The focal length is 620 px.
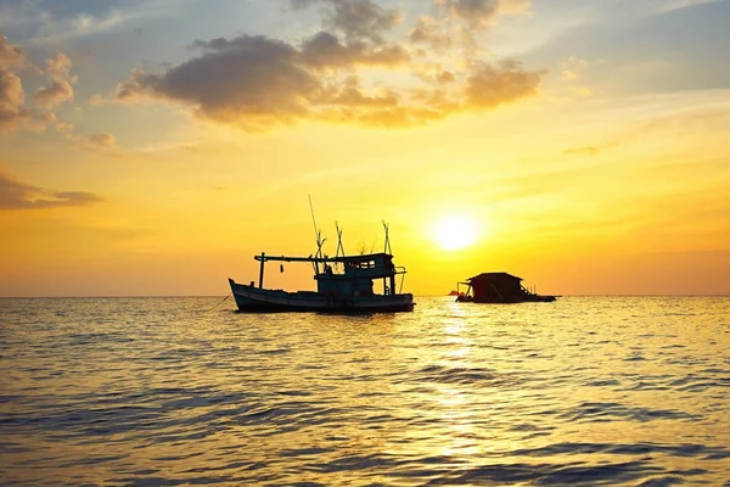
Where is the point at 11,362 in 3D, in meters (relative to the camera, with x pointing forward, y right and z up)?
(30.62, -17.58, -5.90)

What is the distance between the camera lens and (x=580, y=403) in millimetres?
17062

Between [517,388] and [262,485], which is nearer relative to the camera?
[262,485]

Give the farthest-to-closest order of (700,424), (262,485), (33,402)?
(33,402), (700,424), (262,485)

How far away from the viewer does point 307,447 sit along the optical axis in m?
12.3

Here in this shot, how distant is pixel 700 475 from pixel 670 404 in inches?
299

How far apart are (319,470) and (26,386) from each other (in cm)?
1596

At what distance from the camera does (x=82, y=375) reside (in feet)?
81.2

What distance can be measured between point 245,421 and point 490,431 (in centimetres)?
592

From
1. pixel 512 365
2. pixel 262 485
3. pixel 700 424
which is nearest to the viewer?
pixel 262 485

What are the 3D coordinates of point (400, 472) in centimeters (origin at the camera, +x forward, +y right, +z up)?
(1023, 60, -381)

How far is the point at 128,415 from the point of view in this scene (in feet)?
52.3

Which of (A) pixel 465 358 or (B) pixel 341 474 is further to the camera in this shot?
(A) pixel 465 358

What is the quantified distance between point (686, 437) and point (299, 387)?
1195cm

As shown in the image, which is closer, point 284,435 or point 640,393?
point 284,435

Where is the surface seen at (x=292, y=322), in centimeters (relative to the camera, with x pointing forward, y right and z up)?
(6869, -808, -875)

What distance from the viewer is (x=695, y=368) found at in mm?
25859

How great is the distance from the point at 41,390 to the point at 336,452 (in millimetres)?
13731

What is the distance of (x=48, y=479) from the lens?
10.2 meters

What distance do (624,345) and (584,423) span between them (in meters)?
26.6

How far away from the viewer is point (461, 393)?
63.5ft

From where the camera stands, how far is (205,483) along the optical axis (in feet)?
32.0

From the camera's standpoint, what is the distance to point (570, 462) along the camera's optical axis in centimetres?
1086
